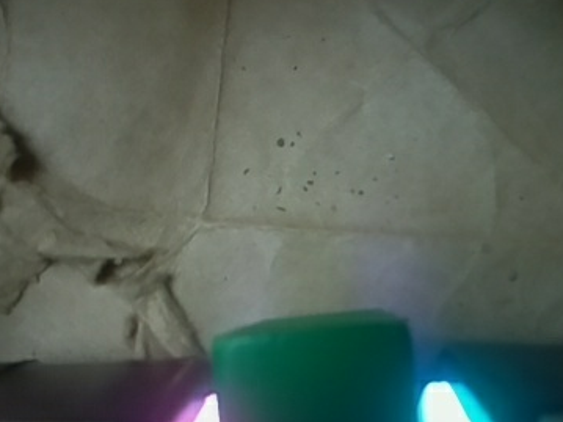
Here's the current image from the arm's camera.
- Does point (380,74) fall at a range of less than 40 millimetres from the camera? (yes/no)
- No.
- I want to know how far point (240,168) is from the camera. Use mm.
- 72 millimetres.
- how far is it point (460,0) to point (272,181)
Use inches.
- 1.5 inches.
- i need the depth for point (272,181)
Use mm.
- 72 millimetres.
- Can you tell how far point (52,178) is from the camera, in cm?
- 7.0 centimetres.
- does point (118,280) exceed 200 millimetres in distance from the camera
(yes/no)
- No.
